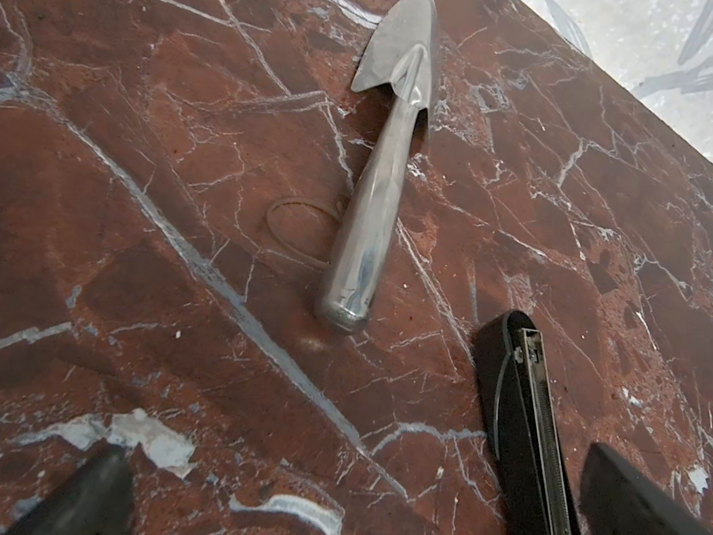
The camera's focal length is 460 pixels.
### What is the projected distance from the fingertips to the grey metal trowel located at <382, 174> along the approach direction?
15.6cm

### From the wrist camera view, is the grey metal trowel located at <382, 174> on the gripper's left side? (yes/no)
no

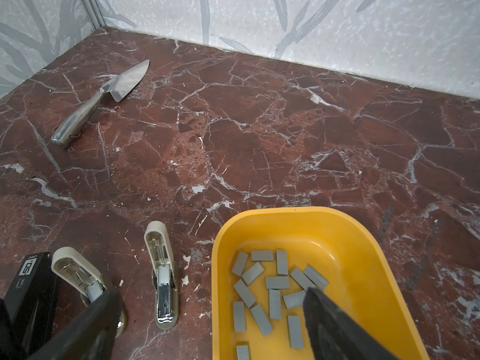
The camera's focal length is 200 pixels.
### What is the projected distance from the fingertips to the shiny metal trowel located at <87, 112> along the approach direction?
35.4cm

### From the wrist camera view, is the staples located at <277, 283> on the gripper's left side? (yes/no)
no

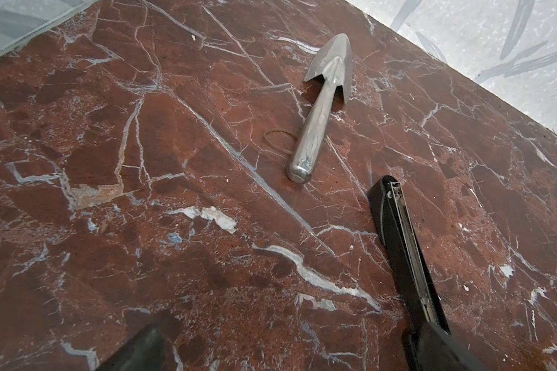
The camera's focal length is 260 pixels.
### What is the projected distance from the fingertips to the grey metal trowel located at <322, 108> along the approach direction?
23.1cm

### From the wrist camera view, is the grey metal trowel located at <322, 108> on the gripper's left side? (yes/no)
no

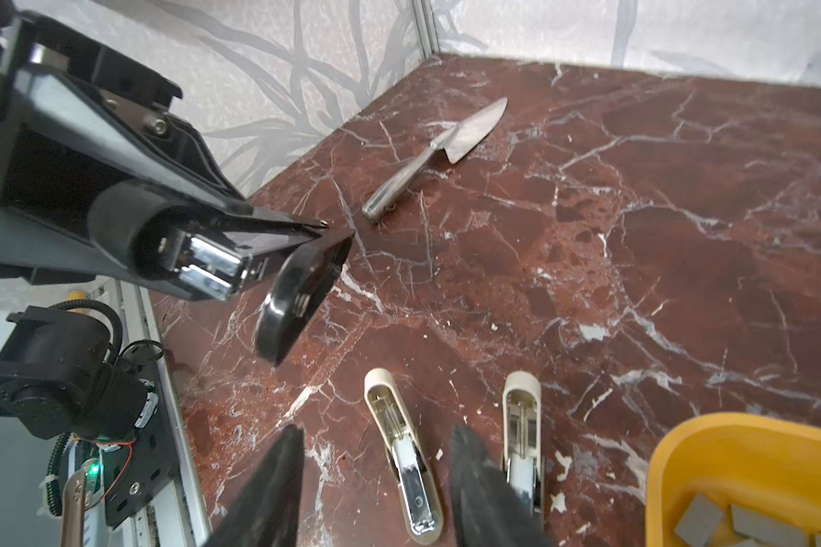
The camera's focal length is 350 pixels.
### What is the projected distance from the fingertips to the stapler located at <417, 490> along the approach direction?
8.8cm

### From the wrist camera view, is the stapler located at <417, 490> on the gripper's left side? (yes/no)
no

